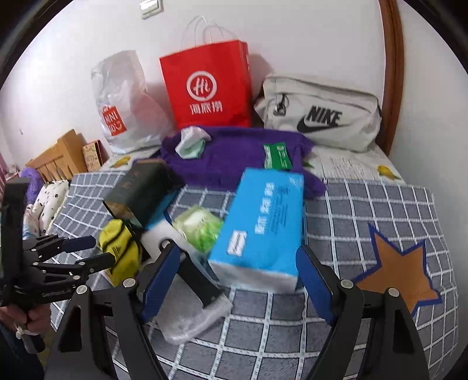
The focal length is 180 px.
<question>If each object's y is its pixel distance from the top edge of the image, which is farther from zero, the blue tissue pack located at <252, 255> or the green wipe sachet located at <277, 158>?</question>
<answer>the blue tissue pack</answer>
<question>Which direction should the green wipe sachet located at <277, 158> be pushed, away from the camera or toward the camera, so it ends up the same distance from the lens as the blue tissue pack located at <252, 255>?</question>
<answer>toward the camera</answer>
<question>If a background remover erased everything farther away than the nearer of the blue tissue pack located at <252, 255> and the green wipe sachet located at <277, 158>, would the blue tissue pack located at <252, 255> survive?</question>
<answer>yes</answer>
